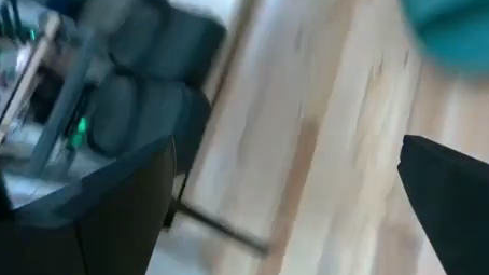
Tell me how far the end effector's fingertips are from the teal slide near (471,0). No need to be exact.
10 inches

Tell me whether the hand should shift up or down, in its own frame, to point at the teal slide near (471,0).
up

